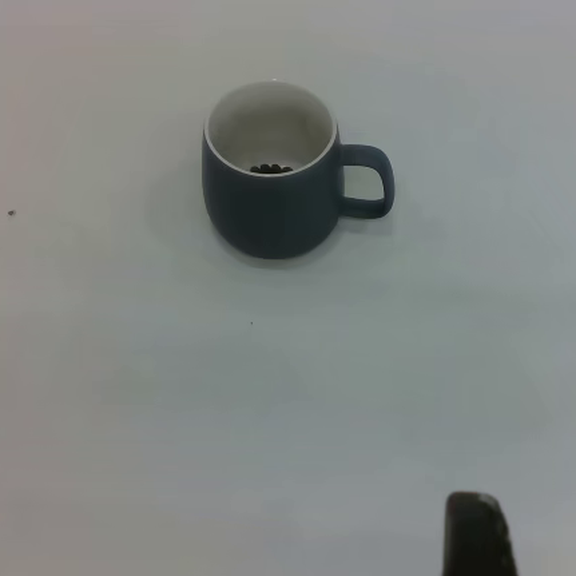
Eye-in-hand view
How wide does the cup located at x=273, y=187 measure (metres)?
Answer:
~0.103 m.
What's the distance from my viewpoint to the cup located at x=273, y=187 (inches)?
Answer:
~19.6 in.
